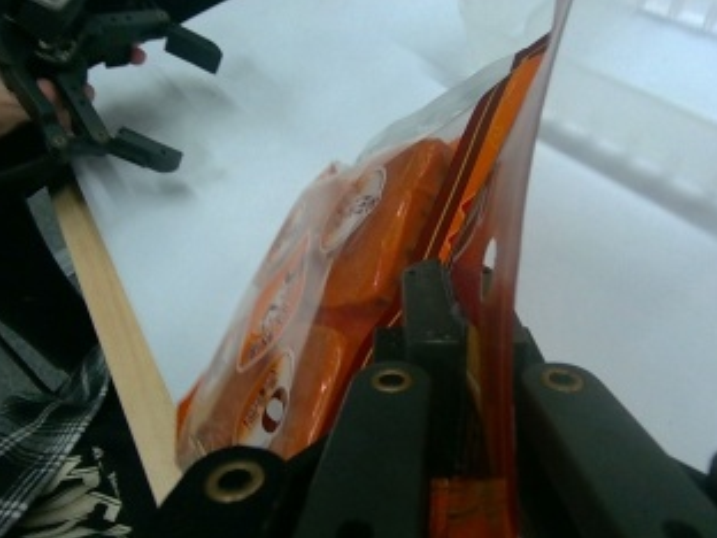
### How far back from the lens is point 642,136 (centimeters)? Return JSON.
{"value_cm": 25.9}

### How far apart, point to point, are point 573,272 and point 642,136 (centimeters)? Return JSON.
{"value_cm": 8.5}

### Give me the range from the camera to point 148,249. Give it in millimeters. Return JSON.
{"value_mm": 346}

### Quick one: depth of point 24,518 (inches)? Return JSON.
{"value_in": 12.6}

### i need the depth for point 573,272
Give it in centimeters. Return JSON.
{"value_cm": 25.3}

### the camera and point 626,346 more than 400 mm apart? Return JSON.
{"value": false}

